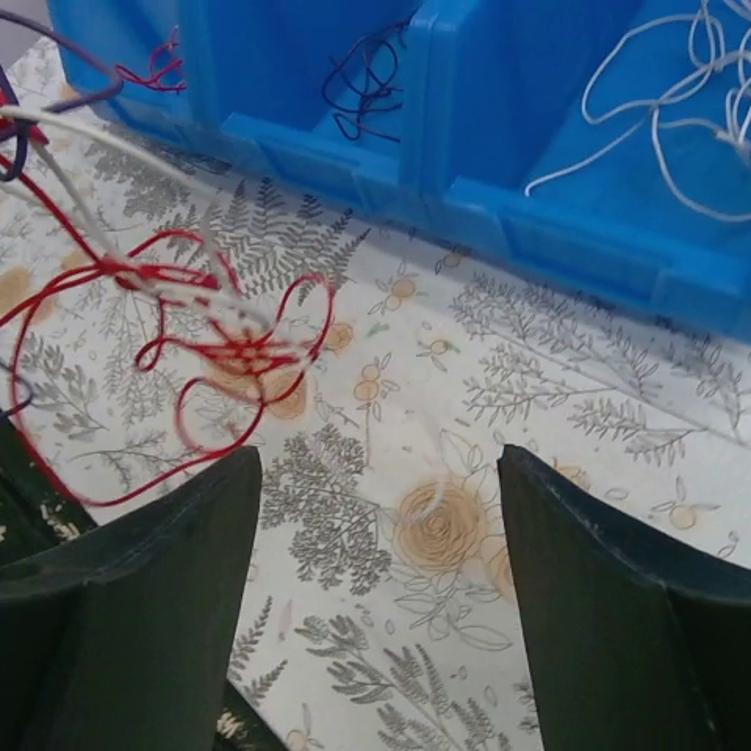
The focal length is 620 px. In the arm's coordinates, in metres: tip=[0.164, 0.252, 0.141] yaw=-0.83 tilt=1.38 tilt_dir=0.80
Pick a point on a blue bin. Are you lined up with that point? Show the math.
Blue bin: at (495, 71)
Spot straight below the gripper: (475, 568)
Error right in the picture ≈ 0.037 m
Error up in the picture ≈ 0.191 m
Picture right, in the arm's axes = (cos(yaw), sin(yaw)) = (cos(-0.83), sin(-0.83)) = (0.675, -0.738)
Picture up, in the arm's axes = (-sin(yaw), cos(yaw)) = (0.738, 0.675)
Move = error right · picture right + error up · picture up = 0.037 · (0.675, -0.738) + 0.191 · (0.738, 0.675) = (0.166, 0.102) m
Goal = tip + move = (0.164, 0.252) + (0.166, 0.102) = (0.330, 0.354) m
Length of the move = √(0.166² + 0.102²) = 0.195 m
Lined up (within 0.02 m)? 0.195 ≥ 0.02, so no
